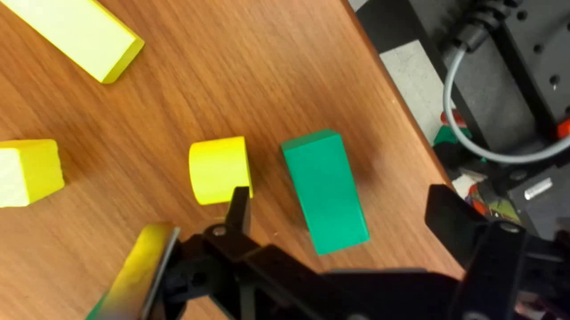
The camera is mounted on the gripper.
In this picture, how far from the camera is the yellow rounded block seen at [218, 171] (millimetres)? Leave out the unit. 180
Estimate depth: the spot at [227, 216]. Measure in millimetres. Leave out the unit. 127
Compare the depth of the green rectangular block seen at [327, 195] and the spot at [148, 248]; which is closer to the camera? spot at [148, 248]
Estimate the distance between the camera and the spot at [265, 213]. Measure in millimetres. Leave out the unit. 210
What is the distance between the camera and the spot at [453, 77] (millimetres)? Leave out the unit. 241
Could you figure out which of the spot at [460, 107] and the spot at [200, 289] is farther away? spot at [460, 107]
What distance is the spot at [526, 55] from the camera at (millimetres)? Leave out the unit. 248
